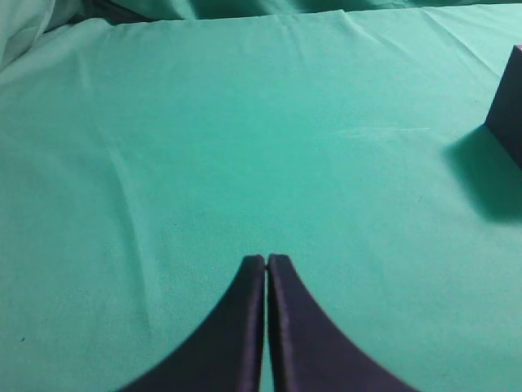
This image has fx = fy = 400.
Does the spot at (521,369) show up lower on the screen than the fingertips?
Yes.
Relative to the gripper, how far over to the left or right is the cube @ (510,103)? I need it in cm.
It comes to 21.3 cm to the right.
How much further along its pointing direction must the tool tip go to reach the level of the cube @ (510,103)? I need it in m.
Around 0.253 m to go.
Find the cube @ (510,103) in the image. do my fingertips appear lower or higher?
The fingertips are lower in the image.
